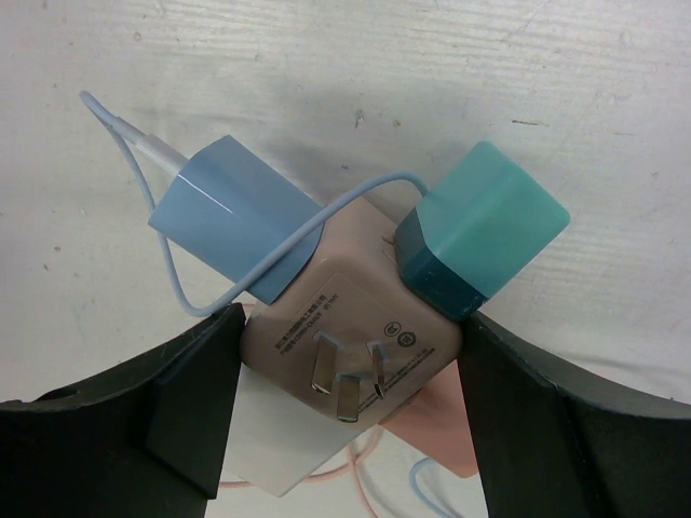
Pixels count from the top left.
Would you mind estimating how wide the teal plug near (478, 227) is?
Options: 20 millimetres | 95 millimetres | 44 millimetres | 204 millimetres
44 millimetres
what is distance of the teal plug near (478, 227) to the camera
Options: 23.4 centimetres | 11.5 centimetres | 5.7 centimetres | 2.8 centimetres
11.5 centimetres
